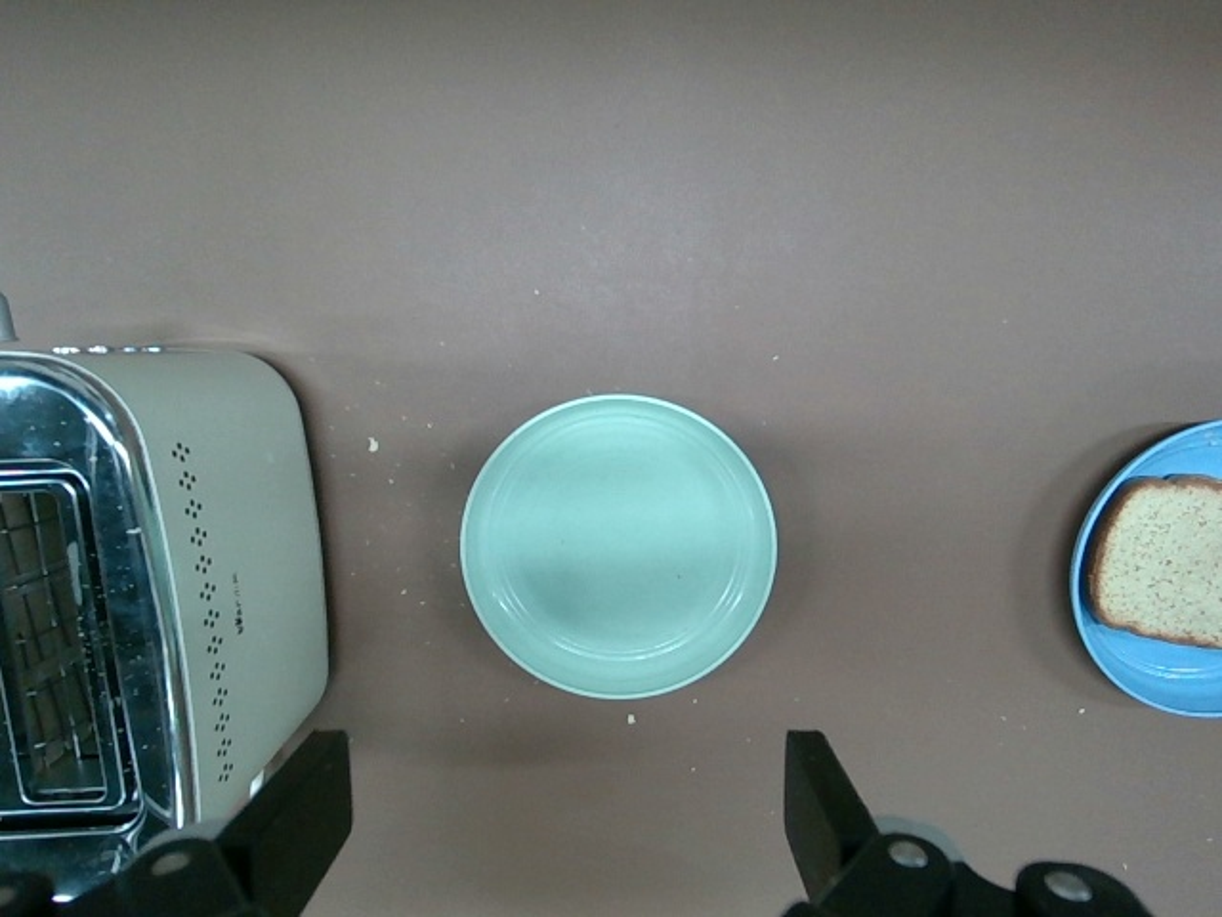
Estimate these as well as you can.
Do you know how wide the blue plate seen at (621, 530) is? Answer in a sentence.
=> The breadth of the blue plate seen at (621, 530) is about 7.8 inches.
Which is closer to where the photo was taken from, the blue plate seen at (621, 530) or the toaster seen at (163, 606)? Answer in a sentence.
=> Between the blue plate seen at (621, 530) and the toaster seen at (163, 606), the one that comes first in depth is the toaster.
What's the depth of the bread seen at (1156, 562) in this frame? Answer in a sentence.
=> From where the picture was taken, the bread seen at (1156, 562) is about 18.6 inches away.
